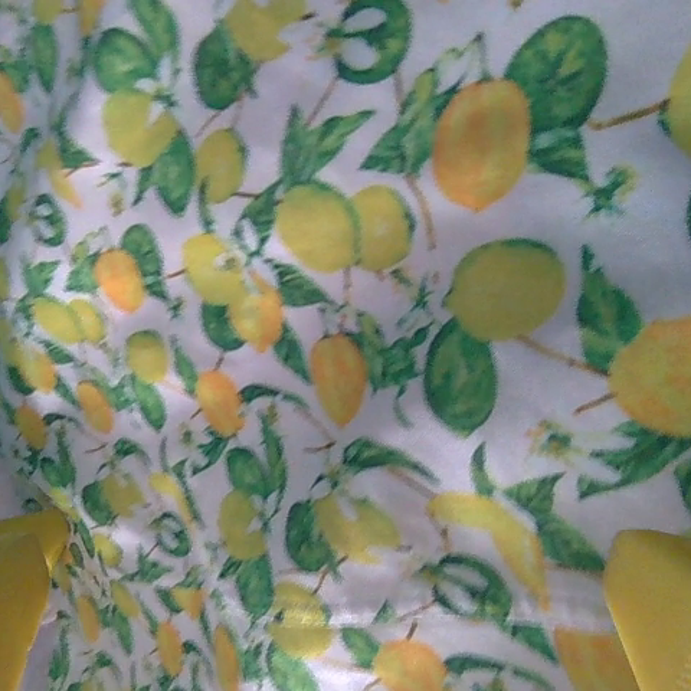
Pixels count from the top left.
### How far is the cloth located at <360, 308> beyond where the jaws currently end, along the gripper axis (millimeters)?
~62 mm

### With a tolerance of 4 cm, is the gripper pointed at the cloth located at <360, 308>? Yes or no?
yes

